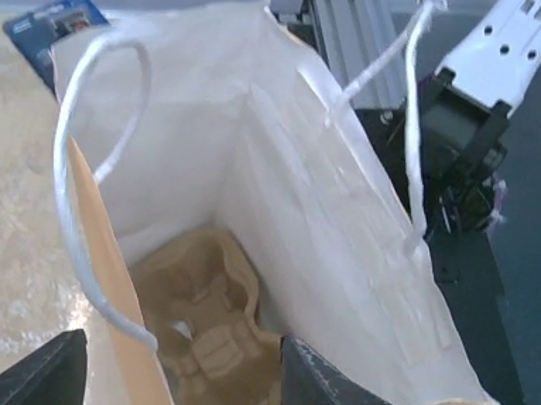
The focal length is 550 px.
Input: What distance is the spot at pixel (144, 129) from the camera at (cm)? Return JSON.
Output: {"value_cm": 33}
Input: Find the real distance, not the image one, between the spot at pixel (88, 328) and the spot at pixel (144, 129). (Unit: cm) Return JSON.
Output: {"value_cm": 20}
Input: the spot at pixel (482, 294) further than 100 centimeters from cam
Return JSON.
Output: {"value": false}
Input: Which object has the greater depth, the spot at pixel (348, 10) or the spot at pixel (88, 328)? Return JSON.
Output: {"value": "spot at pixel (348, 10)"}
Input: What is the direct line distance between the spot at pixel (482, 294) and the spot at pixel (177, 81) (cm)? Return JSON.
Output: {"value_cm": 36}
